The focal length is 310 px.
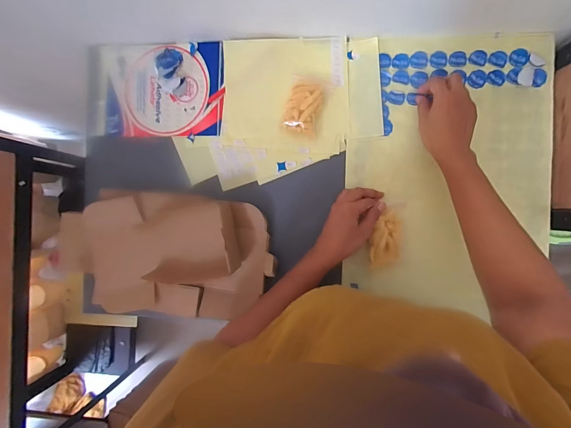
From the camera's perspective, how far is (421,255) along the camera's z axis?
0.56m

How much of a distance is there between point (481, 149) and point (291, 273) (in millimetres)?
360

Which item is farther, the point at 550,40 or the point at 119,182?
the point at 119,182

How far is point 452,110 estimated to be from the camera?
0.43 m

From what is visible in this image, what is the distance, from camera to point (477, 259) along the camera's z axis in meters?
0.41

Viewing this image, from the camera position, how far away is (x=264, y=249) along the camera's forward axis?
1.690ft

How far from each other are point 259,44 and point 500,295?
1.678 feet

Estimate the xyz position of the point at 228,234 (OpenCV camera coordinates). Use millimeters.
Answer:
(-92, 33, 503)

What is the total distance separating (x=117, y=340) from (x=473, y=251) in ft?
4.08

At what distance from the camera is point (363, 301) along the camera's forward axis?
32.3 centimetres

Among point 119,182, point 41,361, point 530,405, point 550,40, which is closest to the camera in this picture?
point 530,405

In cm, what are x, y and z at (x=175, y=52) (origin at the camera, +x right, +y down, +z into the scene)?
(-18.7, -27.4, 52.9)

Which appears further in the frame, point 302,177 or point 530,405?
point 302,177

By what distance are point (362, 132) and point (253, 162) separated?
0.19 meters

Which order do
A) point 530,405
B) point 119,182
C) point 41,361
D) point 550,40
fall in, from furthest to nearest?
point 41,361 > point 119,182 > point 550,40 > point 530,405

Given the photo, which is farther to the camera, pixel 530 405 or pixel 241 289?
pixel 241 289

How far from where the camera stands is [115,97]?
0.55 m

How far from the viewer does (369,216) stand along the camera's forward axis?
46.7cm

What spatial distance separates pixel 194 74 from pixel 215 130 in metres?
0.10

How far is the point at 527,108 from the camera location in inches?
19.40

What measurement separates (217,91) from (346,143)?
24.0 centimetres

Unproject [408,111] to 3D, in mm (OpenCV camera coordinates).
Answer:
(201, -167, 510)

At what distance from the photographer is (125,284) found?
0.52 metres
